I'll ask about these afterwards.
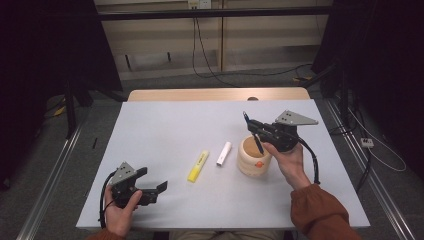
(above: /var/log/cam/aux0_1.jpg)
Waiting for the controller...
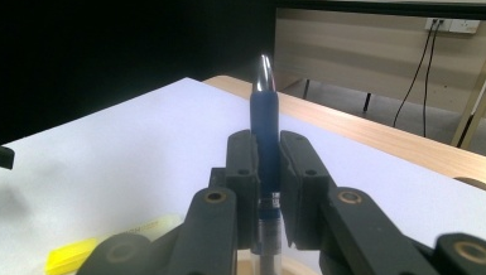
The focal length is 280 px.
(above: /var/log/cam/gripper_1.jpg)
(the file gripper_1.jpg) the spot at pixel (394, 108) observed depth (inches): 67.3
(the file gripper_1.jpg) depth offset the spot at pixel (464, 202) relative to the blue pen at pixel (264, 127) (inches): 7.2
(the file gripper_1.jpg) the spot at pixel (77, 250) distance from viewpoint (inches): 9.6
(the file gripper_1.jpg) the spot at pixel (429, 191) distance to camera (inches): 11.5
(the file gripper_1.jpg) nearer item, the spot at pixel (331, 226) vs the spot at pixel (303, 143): spot at pixel (331, 226)
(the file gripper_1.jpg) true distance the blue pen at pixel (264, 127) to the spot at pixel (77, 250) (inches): 9.5
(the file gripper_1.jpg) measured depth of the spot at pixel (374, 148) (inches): 15.8
